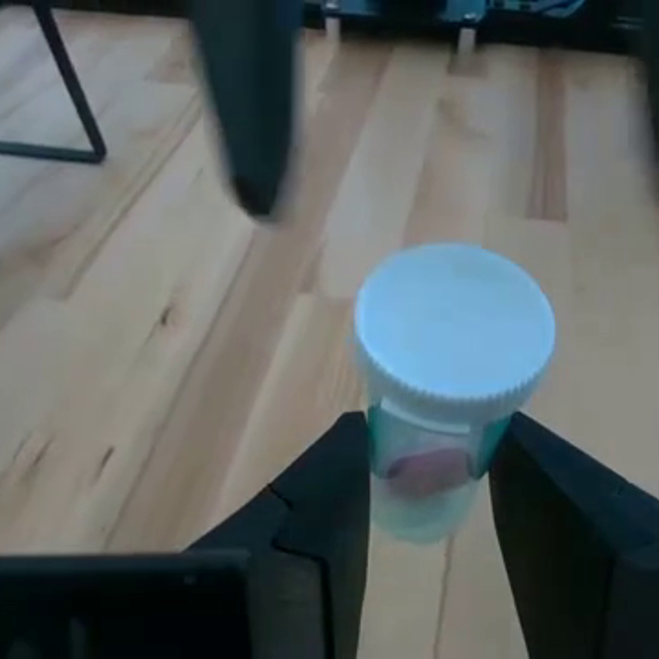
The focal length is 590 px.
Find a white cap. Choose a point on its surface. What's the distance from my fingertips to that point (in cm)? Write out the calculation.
Where the fingertips would meet: at (425, 438), depth: about 11.0 cm
White cap: at (456, 319), depth: about 7.8 cm
Ahead = object depth - fingertip depth = 7.8 - 11.0 = -3.2 cm
Right of the fingertips: about 0.1 cm
Down from the fingertips: about -2.1 cm
Distance = sqrt(ahead^2 + right^2 + down^2) = sqrt((-3.2)^2 + 0.1^2 + (-2.1)^2) = 3.8 cm
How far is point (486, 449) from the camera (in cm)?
9.0
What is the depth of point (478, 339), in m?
0.08
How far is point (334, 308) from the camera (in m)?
0.29
